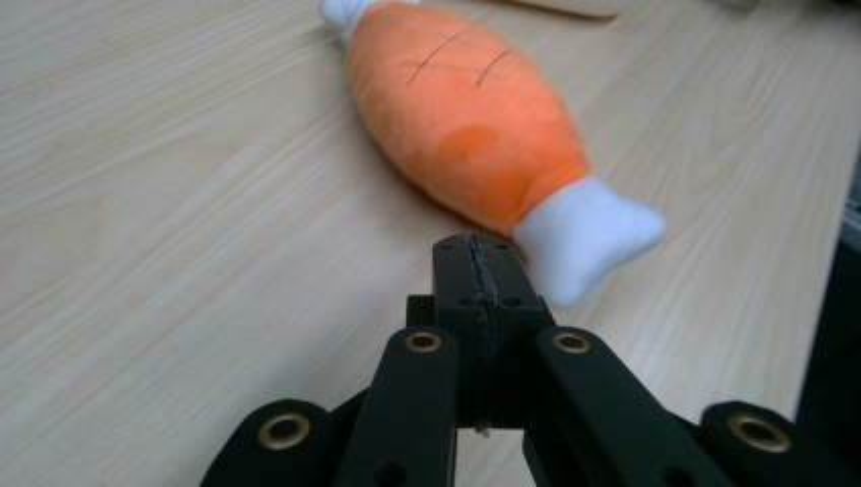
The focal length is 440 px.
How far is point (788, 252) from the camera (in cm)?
20.7
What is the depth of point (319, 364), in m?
0.15
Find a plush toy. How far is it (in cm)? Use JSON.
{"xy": [464, 112], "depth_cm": 15.3}
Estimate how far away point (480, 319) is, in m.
0.08
